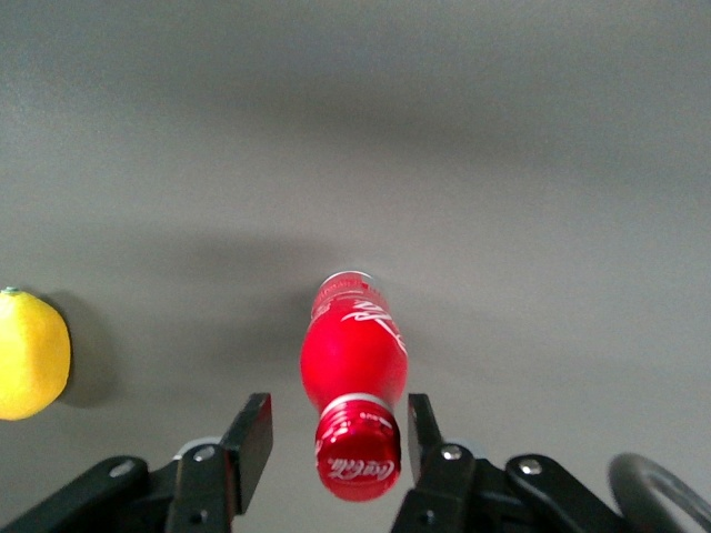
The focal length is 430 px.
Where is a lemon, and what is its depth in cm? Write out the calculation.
Location: (36, 349)
Endpoints: (35, 298), (35, 413)
Apparent size = 413 − 298 = 115 px
Actual size ≈ 7.3 cm
Distance = focal length × actual size / apparent size = 430 × 7.3 / 115 = 27.3 cm
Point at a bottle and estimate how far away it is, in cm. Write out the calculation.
Location: (353, 354)
Endpoints: (304, 386), (403, 386)
Apparent size = 403 − 304 = 99 px
Actual size ≈ 4.1 cm
Distance = focal length × actual size / apparent size = 430 × 4.1 / 99 = 17.8 cm
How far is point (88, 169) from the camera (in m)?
0.28
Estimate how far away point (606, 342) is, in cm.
33.0
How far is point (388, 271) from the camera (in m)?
0.31
